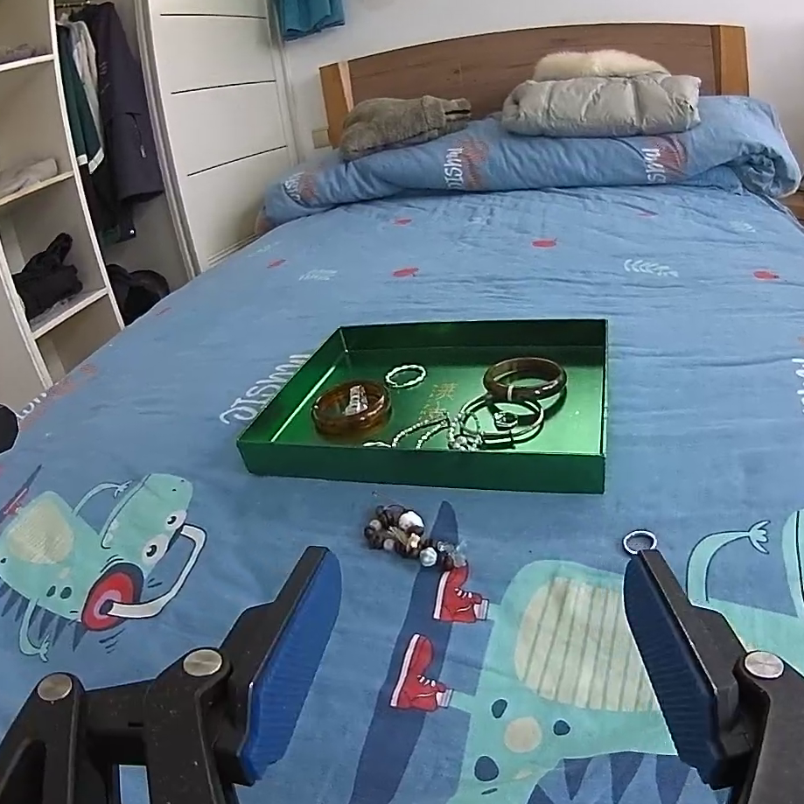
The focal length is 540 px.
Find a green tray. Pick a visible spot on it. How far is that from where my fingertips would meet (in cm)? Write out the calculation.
Where the fingertips would meet: pixel (487, 563), depth ~ 12.9 cm
Green tray: pixel (285, 452), depth ~ 41.4 cm
Forward = object depth - fingertip depth = 41.4 - 12.9 = 28.5 cm
Right of the fingertips ~ -16.0 cm
Down from the fingertips ~ -0.6 cm
Total distance = sqrt(forward**2 + right**2 + down**2) = sqrt(28.5**2 + (-16.0)**2 + (-0.6)**2) = 32.7 cm
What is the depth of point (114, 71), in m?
1.102
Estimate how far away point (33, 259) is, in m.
1.080
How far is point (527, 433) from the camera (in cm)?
43.7
